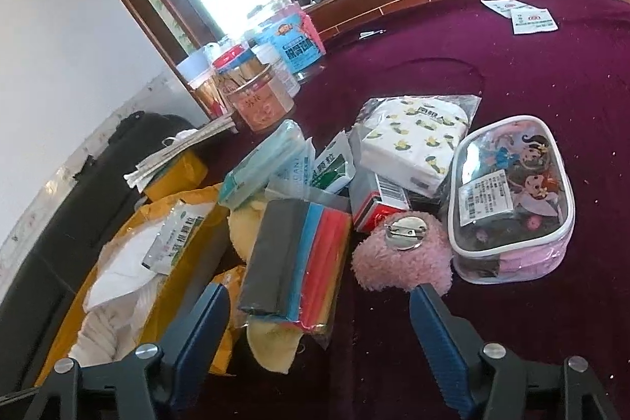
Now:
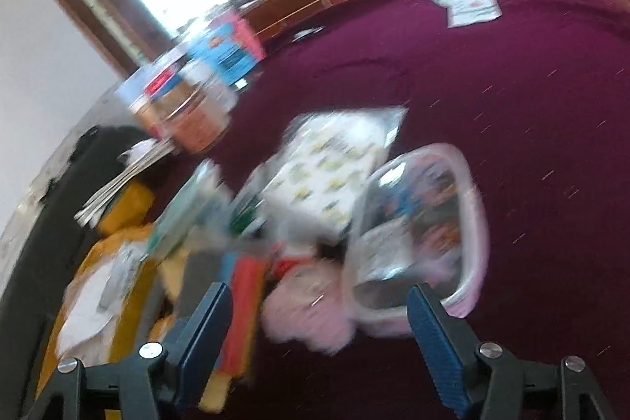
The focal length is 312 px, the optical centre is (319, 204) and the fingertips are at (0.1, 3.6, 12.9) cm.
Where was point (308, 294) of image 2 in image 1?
[408, 239]
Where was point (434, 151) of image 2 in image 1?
[524, 118]
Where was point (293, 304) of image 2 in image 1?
[390, 250]
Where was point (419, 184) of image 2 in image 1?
[513, 144]
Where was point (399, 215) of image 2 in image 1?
[495, 169]
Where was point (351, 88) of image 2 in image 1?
[420, 81]
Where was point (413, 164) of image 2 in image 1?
[504, 129]
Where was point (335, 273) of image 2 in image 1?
[435, 219]
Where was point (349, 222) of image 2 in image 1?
[447, 175]
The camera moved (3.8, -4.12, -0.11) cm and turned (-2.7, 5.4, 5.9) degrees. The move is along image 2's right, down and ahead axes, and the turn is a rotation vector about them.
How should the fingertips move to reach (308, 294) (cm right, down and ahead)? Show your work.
Match in image 1: (408, 239)
Lens distortion: small
Without the rotation = (408, 239) rotated by (2.7, -5.4, -5.9) degrees = (379, 216)
Parallax in y = 216 - 294 = -78 px
Pixels from centre = 216 - 204 = 12 px
Depth = (focal length · move down - pixels from centre · move ahead) / parallax = (312 · (-4.12) - 12 · (-0.11)) / (-78) = (-1285.44 - (-1.32)) / (-78) = -1284.12 / (-78) = 16.5 cm
Right of the camera = (x - centre x) · depth / focal length = (308 - 319) · 16.5 / 312 = -0.6 cm
Down from the camera = (y - centre y) · depth / focal length = (294 - 204) · 16.5 / 312 = 4.8 cm
From the fingertips = (right, down, depth) - fingertips = (-0.6, 4.8, 16.5) - (0.1, 3.6, 12.9) = (-0.7, 1.2, 3.6) cm
Is that point where the fingertips would close? no
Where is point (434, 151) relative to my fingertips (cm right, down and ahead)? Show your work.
Match in image 1: (524, 118)
Lens distortion: too large to triangulate
Depth by eye ≈ 16.4 cm
Right of the camera ≈ 6.4 cm
Down from the camera ≈ -3.0 cm
From the fingertips = (right, down, depth) - fingertips = (6.4, -3.0, 16.4) - (0.1, 3.6, 12.9) = (6.3, -6.6, 3.5) cm
Is that point where the fingertips would close? no
